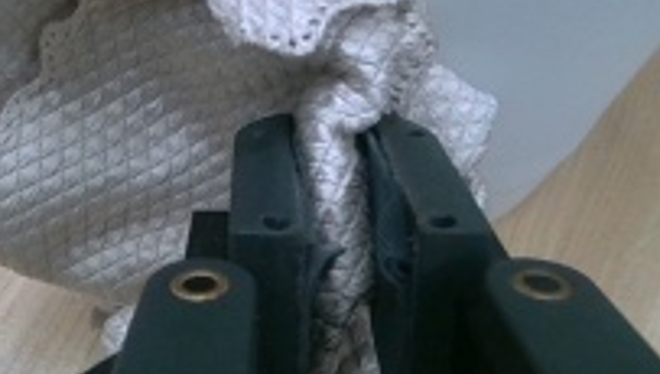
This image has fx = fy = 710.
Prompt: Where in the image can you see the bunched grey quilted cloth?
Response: [121, 99]

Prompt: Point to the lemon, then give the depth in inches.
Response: This photo doesn't show any lemon.

